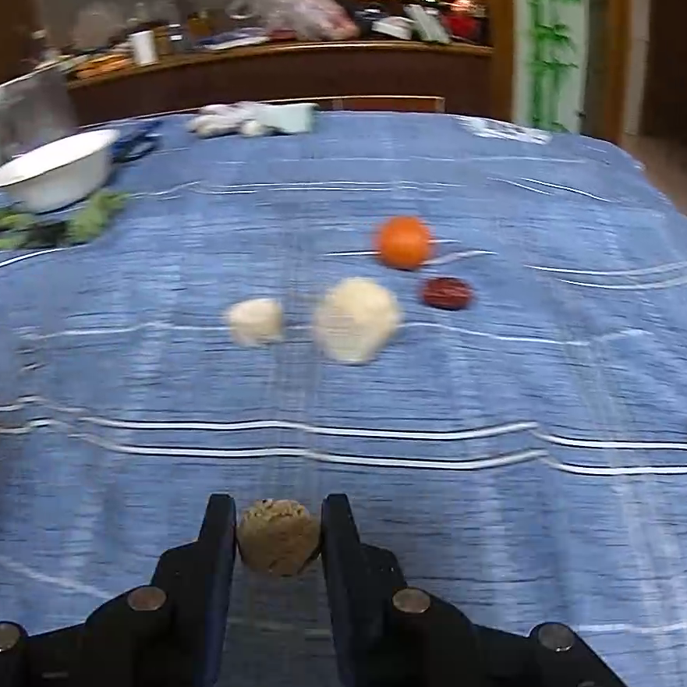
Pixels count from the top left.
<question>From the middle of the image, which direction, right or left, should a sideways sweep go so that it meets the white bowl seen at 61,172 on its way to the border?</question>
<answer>left</answer>
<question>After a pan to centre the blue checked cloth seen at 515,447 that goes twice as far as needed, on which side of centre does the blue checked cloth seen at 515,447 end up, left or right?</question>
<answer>left</answer>
